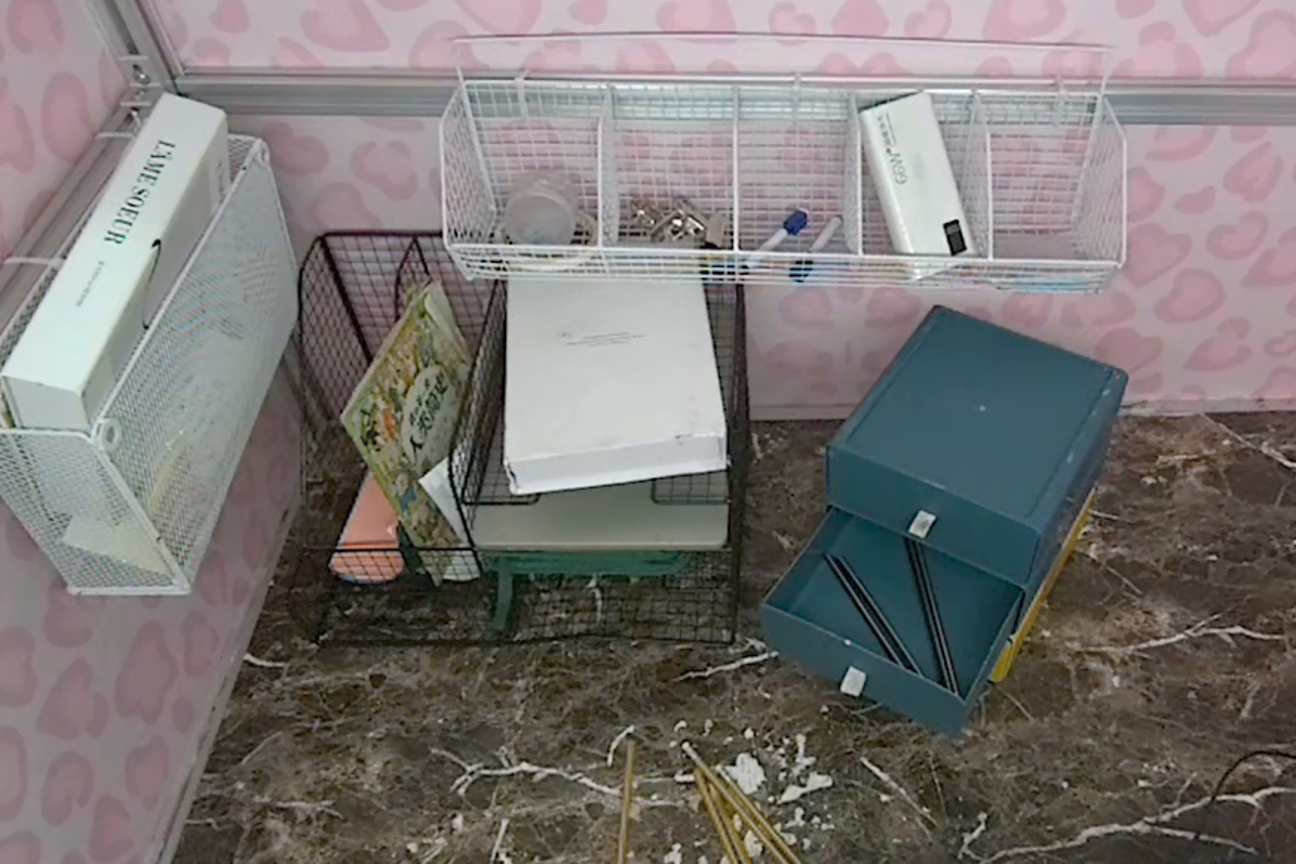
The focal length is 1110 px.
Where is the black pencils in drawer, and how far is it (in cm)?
(882, 633), 95.1 cm
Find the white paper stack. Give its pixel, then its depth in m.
(612, 388), 0.907 m
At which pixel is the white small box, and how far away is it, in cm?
(904, 134), 92.6 cm
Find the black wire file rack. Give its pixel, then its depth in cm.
(484, 457), 94.9 cm
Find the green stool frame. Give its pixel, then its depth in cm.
(504, 566), 97.7 cm
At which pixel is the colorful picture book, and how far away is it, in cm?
(403, 417), 100.0 cm
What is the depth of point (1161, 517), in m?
1.145
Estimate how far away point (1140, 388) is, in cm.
124.3
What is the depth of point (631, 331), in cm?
95.6
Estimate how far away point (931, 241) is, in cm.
94.4
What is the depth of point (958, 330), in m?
0.997
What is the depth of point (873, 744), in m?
0.979
